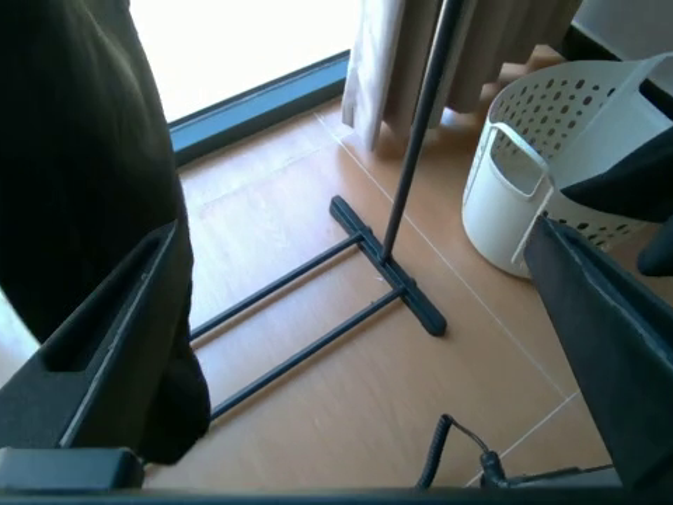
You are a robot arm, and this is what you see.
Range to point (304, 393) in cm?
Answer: 93.1
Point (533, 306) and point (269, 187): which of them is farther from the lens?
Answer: point (269, 187)
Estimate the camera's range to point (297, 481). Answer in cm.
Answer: 84.5
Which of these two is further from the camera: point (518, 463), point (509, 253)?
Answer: point (509, 253)
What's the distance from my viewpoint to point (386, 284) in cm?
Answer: 106.5
